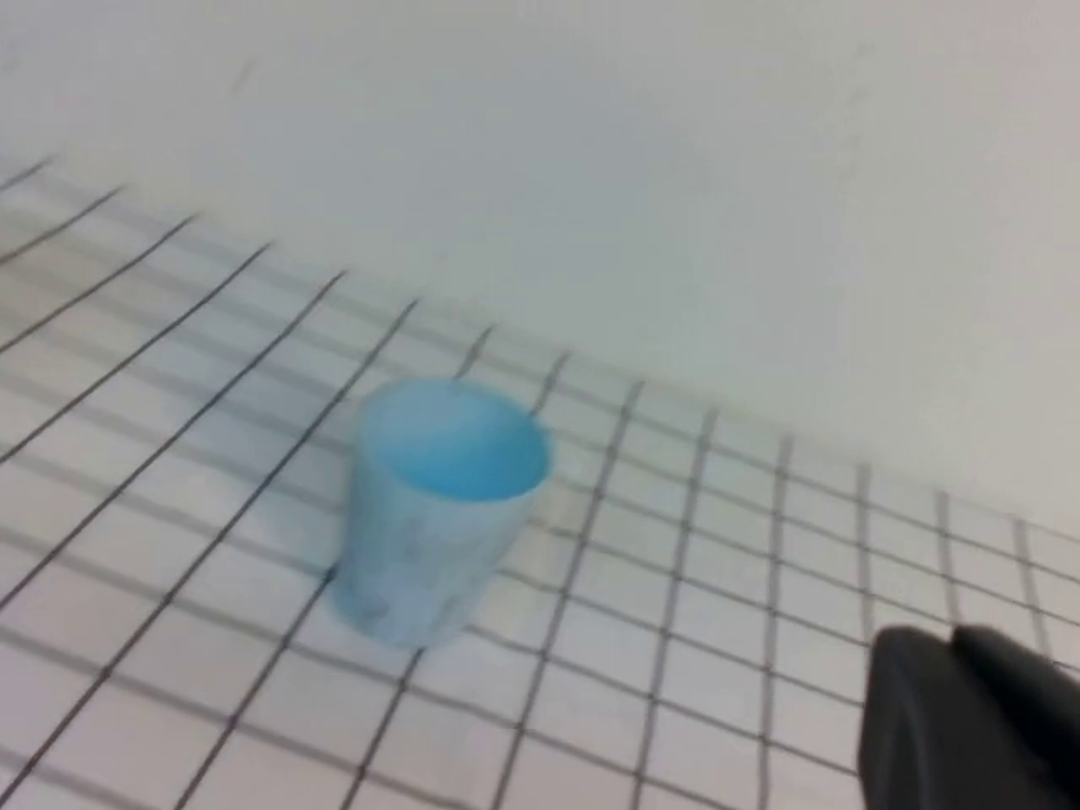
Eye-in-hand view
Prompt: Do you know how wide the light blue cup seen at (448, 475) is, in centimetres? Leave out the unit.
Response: 6.3

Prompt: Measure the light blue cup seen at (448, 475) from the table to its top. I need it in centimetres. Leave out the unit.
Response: 8.9

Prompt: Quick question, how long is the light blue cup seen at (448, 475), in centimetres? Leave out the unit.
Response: 10.7

